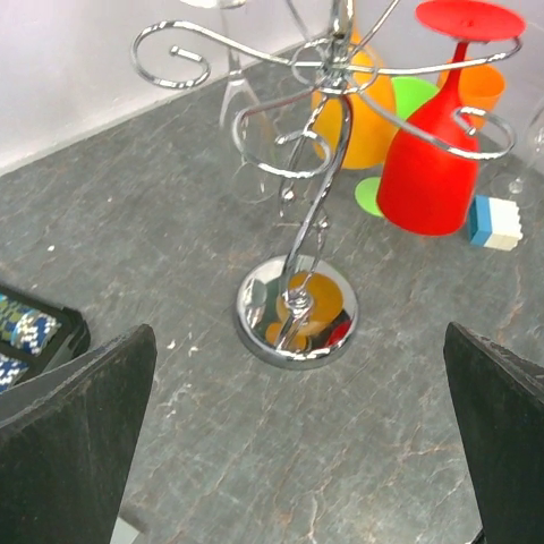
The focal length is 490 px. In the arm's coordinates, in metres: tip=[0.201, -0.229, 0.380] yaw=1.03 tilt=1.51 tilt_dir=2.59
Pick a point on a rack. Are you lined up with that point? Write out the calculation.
Rack: pixel (289, 331)
Going straight down, the gripper lands at: (269, 527)
Error right in the image ≈ 0.014 m
Error up in the image ≈ 0.193 m
Image right, in the arm's axes = (cos(yaw), sin(yaw)) = (cos(1.03), sin(1.03)) = (0.515, 0.857)
Image up, in the arm's axes = (-sin(yaw), cos(yaw)) = (-0.857, 0.515)
Move = error right × image right + error up × image up = 0.014 × (0.515, 0.857) + 0.193 × (-0.857, 0.515) = (-0.158, 0.111) m
Target = tip + move = (0.201, -0.229) + (-0.158, 0.111) = (0.043, -0.118) m
Length of the move = √((-0.158)² + 0.111²) = 0.193 m
Lined up (within 0.02 m)? 0.193 ≥ 0.02, so no
